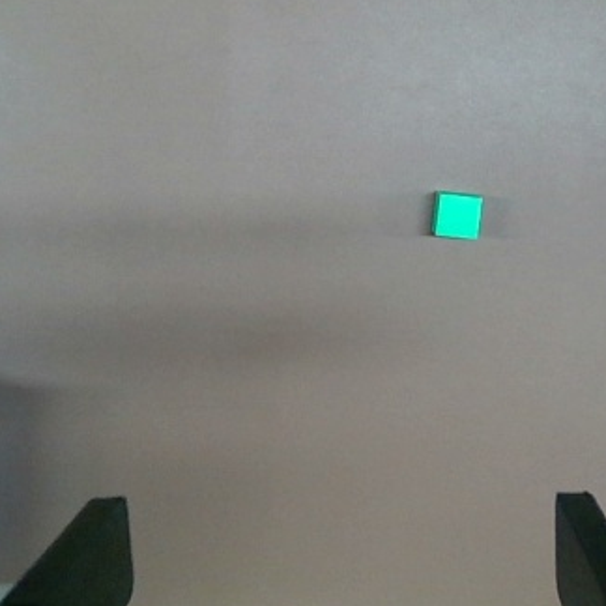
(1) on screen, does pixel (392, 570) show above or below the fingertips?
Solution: Below.
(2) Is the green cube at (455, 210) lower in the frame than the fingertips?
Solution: No.
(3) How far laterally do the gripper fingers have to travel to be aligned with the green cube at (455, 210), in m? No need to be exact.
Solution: 0.07m right.
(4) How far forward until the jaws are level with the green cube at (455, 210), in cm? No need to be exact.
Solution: 44cm.
